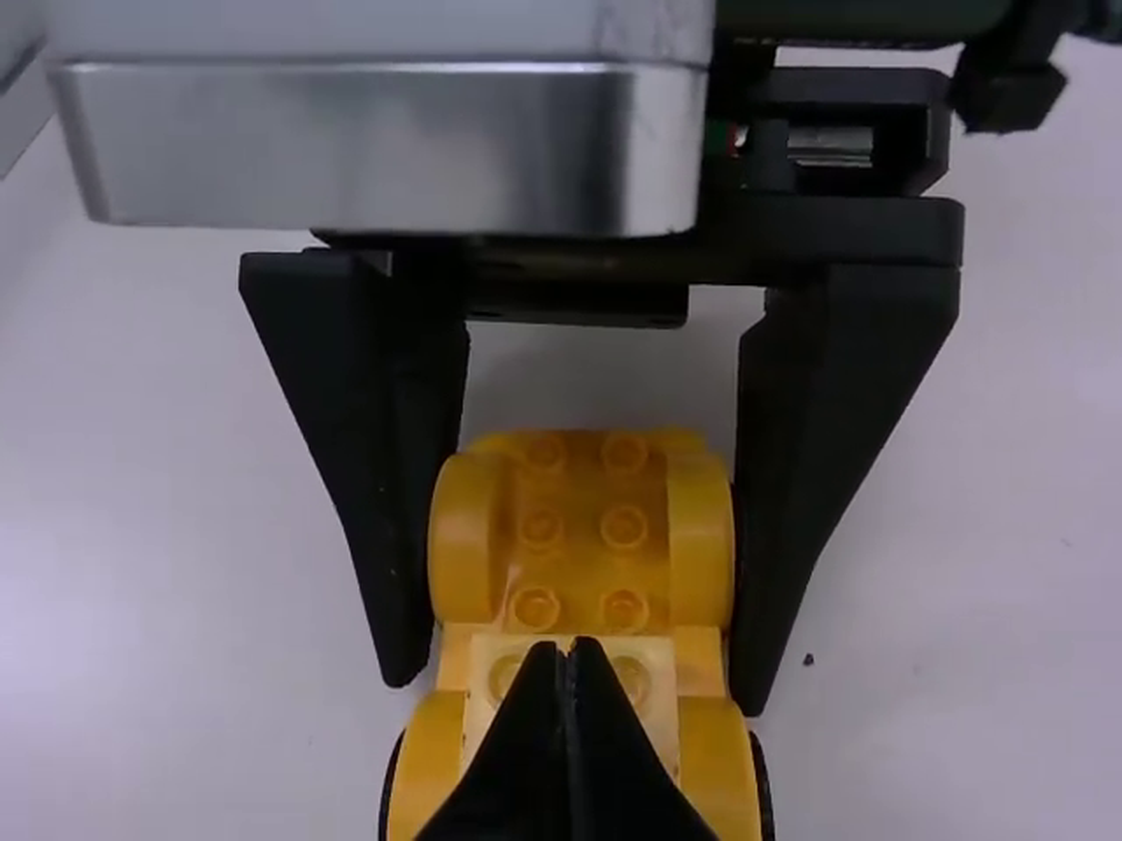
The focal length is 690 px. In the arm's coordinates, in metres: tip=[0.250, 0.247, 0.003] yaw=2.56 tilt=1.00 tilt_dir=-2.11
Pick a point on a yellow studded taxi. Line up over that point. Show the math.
Yellow studded taxi: pixel (579, 528)
Where the gripper would land: (584, 725)
Gap right in the picture ≈ 0.001 m
Gap up in the picture ≈ 0.029 m
Picture right, in the arm's axes = (cos(yaw), sin(yaw)) = (cos(2.56), sin(2.56)) = (-0.836, 0.549)
Picture up, in the arm's axes = (-sin(yaw), cos(yaw)) = (-0.549, -0.836)
Move = gap right × picture right + gap up × picture up = 0.001 × (-0.836, 0.549) + 0.029 × (-0.549, -0.836) = (-0.017, -0.024) m
New position = tip + move = (0.250, 0.247) + (-0.017, -0.024) = (0.233, 0.223) m
Distance to move = √((-0.017)² + (-0.024)²) = 0.029 m
Lined up to begin with (within 0.02 m)? 0.029 ≥ 0.02, so no
